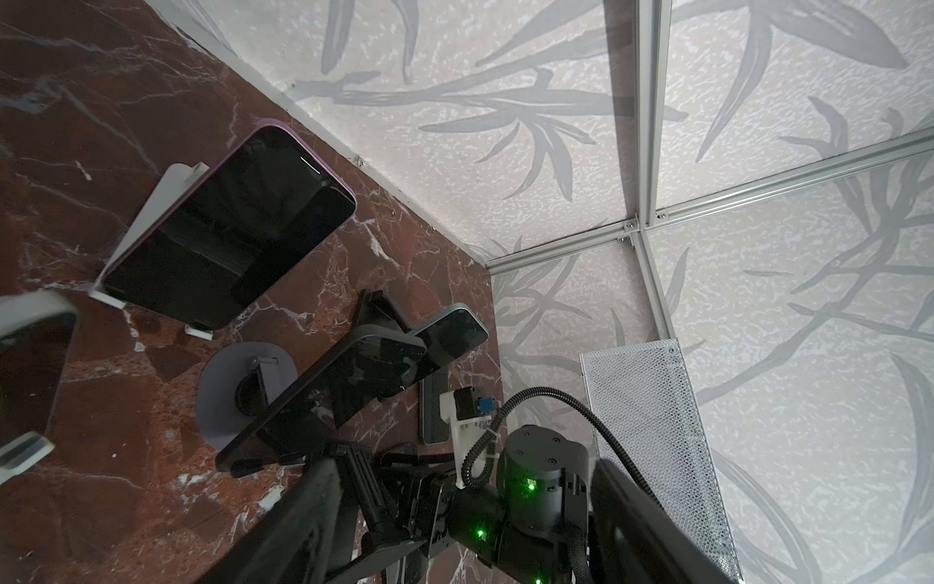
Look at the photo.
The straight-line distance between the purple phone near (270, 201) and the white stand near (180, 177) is 122 millimetres.
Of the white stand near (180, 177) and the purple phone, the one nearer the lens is the purple phone.
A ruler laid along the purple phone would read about 146 millimetres.
